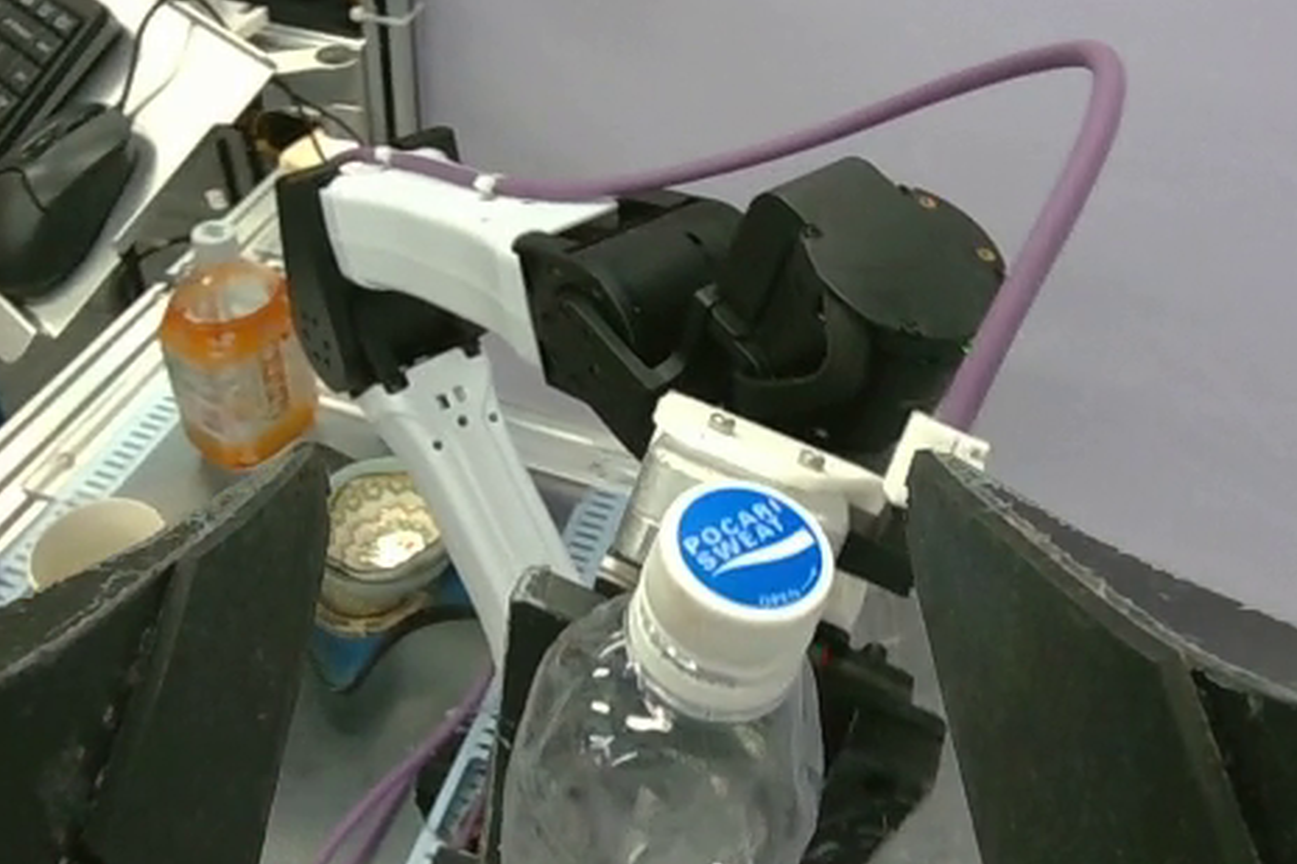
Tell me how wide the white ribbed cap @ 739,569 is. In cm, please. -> Roughly 2.8 cm
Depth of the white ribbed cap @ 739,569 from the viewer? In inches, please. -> Roughly 6.9 in
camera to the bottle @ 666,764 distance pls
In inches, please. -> Roughly 7.3 in
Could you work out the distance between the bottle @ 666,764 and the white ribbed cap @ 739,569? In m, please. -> Roughly 0.040 m
